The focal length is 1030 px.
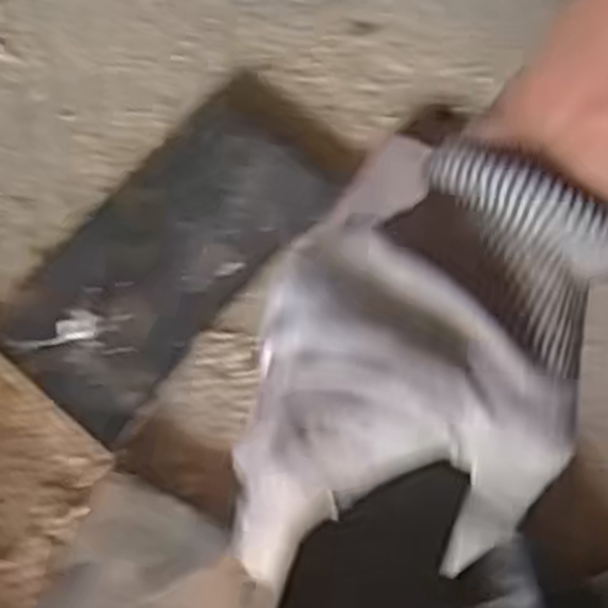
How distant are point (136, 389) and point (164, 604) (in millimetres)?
95

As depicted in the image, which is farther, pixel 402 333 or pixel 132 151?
pixel 132 151

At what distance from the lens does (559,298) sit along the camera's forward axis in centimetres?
35.1

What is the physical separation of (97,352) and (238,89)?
0.512 feet

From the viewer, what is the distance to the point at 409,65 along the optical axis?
557 mm

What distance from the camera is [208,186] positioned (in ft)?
1.663

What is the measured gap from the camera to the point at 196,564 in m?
0.455

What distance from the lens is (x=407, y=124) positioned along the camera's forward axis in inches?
21.53

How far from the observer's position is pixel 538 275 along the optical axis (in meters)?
0.350

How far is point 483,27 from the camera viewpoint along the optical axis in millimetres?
566

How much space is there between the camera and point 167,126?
524 millimetres

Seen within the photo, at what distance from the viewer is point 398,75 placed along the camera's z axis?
55.4 cm

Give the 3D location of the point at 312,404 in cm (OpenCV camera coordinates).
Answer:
(0.2, 3.1, 33.0)

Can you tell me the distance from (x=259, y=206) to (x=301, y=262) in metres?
0.157

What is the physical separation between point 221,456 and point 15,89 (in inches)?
8.45

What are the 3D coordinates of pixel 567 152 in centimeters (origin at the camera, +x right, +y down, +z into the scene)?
(8.5, -5.0, 35.0)

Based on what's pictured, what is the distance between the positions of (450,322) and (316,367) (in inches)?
1.73

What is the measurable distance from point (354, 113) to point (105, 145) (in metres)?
0.131

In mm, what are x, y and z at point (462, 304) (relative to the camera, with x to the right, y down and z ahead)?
(48, 0, 330)
